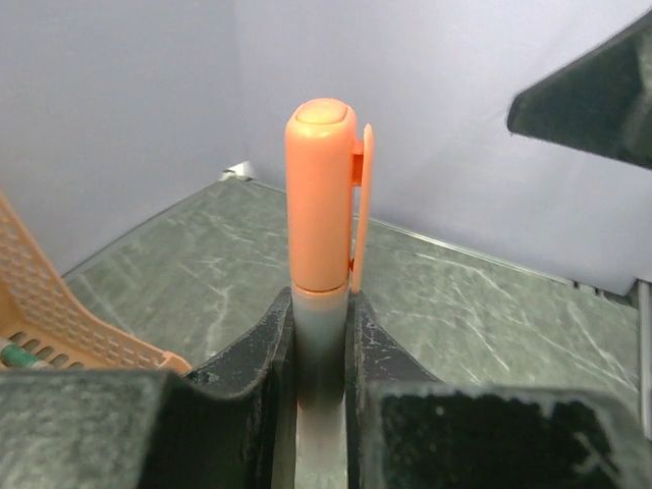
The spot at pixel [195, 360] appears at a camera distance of 51.2 cm.
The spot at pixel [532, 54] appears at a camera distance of 54.3 cm.
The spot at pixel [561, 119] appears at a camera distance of 15.1 cm.
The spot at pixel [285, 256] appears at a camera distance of 66.4 cm.
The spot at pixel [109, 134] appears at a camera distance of 62.2 cm.
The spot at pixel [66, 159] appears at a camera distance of 58.2 cm.
